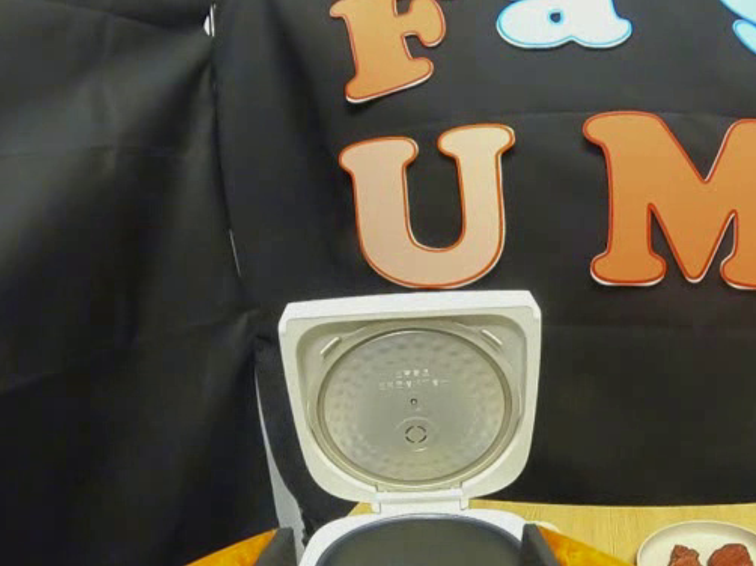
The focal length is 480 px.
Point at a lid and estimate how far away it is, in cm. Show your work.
Pixel: (413, 362)
Edges: (292, 408), (534, 393)
Span in pixels = sqrt((534 - 292)**2 + (408 - 393)**2) = 242 px
True span ~ 23.3 cm
Distance = focal length * true span / span in pixels = 480 * 23.3 / 242 = 46.2 cm
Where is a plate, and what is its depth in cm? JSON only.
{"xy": [701, 535], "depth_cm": 53.1}
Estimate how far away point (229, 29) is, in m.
0.88
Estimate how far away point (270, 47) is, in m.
0.88
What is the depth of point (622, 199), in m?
0.64
